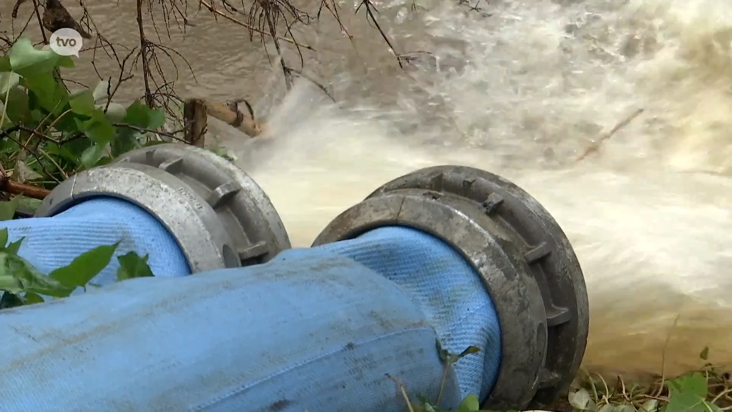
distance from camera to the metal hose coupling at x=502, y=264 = 82.2 cm
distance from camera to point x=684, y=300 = 114.5 cm
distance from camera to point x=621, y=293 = 117.8 cm
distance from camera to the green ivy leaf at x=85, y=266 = 71.6 cm
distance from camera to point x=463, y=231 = 84.0 cm
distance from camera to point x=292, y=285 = 69.3 cm
